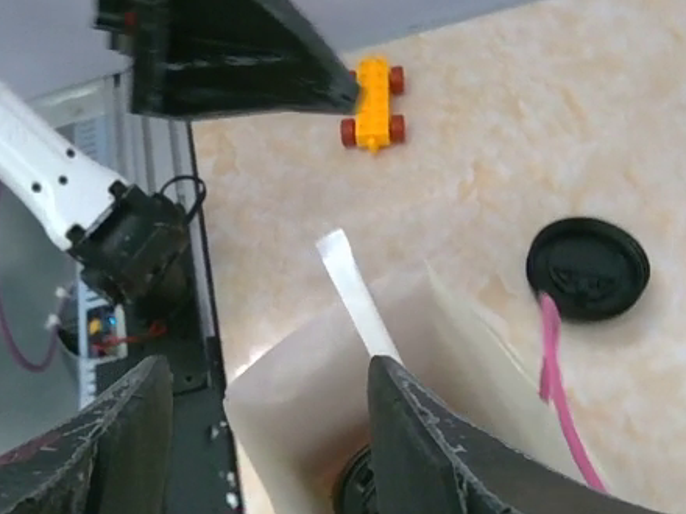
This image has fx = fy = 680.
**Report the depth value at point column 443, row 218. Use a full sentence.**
The distance from the camera to point column 443, row 218 is 25.0 in.

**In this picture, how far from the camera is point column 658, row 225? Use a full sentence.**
Judging by eye, point column 658, row 225 is 23.9 in from the camera.

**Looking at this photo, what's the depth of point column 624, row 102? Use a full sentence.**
The distance from the camera to point column 624, row 102 is 26.6 in.

